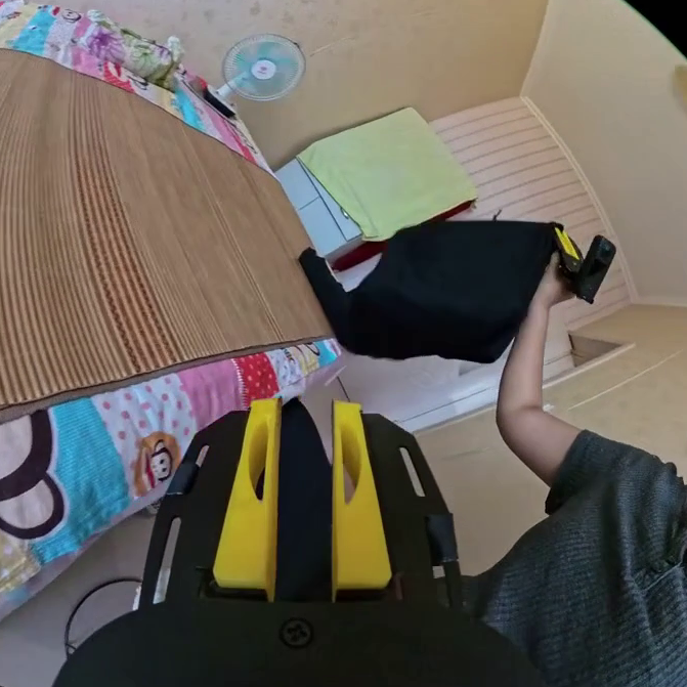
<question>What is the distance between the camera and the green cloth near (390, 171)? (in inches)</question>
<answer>About 80.6 inches</answer>
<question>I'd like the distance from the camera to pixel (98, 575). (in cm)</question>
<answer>About 43.6 centimeters</answer>
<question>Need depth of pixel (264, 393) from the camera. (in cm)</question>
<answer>About 48.2 centimeters</answer>
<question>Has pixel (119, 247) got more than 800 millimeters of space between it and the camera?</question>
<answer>Nope</answer>
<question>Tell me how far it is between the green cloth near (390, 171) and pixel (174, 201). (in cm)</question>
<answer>About 196.6 centimeters</answer>
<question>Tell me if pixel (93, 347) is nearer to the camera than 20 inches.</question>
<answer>Yep</answer>
